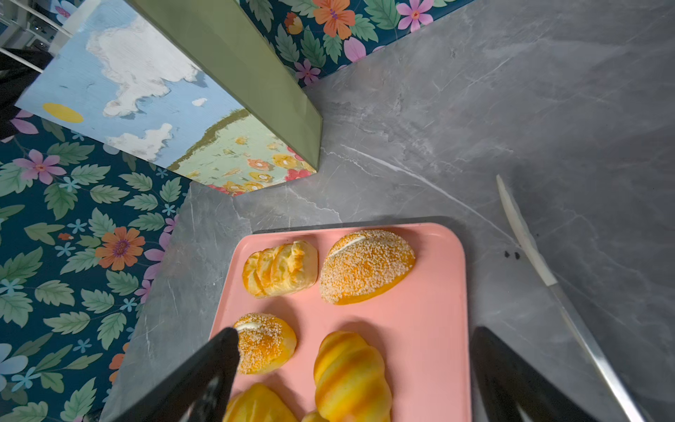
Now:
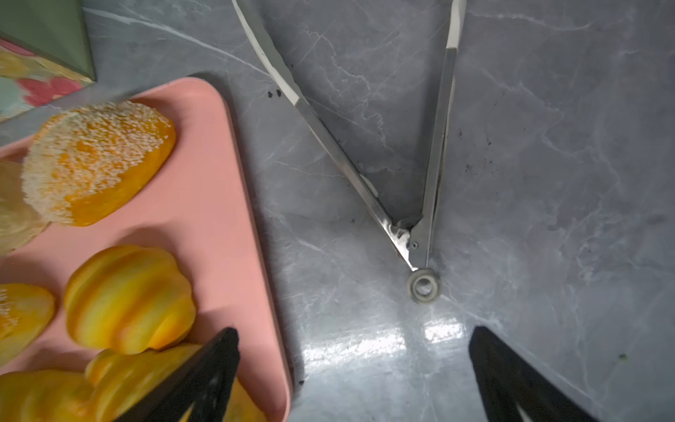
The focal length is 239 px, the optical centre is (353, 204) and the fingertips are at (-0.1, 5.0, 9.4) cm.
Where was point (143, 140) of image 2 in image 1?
[398, 267]
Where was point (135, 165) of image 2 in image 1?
[387, 283]
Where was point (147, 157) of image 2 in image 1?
[395, 278]
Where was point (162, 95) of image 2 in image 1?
[412, 229]
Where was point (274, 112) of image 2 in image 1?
[508, 271]
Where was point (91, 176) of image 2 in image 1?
[363, 285]
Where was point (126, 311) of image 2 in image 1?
[355, 404]
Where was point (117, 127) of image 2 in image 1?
[387, 256]
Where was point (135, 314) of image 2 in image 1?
[360, 411]
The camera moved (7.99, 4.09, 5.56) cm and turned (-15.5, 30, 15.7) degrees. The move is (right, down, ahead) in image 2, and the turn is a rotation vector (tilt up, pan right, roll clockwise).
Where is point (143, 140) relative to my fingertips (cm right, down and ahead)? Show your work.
In image 1: (398, 267)
Lens distortion: small
With the camera's turn undone = (398, 267) rotated by (15.5, -30, -15.7) degrees = (277, 204)
Parallax in x = 277 - 143 = 134 px
Pixels from centre = 277 - 353 = -76 px
Depth = (focal length × move right - pixels from centre × move ahead) / parallax = (239 × 7.99 - (-76) × 5.56) / 134 = (1909.61 - (-422.56)) / 134 = 2332.17 / 134 = 17.4 cm
Right of the camera ≈ -15.5 cm
Down from the camera ≈ -4.4 cm
Offset = (right, down, depth) - fingertips = (-15.5, -4.4, 17.4) - (-0.1, 5.0, 9.4) = (-15.4, -9.4, 8.0) cm
Is that point where the fingertips would close? no
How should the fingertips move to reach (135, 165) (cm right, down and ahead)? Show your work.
In image 1: (387, 283)
Lens distortion: small
With the camera's turn undone = (387, 283) rotated by (15.5, -30, -15.7) degrees = (271, 223)
Parallax in x = 271 - 135 = 136 px
Pixels from centre = 271 - 353 = -82 px
Depth = (focal length × move right - pixels from centre × move ahead) / parallax = (239 × 7.99 - (-82) × 5.56) / 136 = (1909.61 - (-455.92)) / 136 = 2365.53 / 136 = 17.4 cm
Right of the camera ≈ -16.1 cm
Down from the camera ≈ -2.6 cm
Offset = (right, down, depth) - fingertips = (-16.1, -2.6, 17.4) - (-0.1, 5.0, 9.4) = (-16.0, -7.6, 8.0) cm
Is that point where the fingertips would close? no
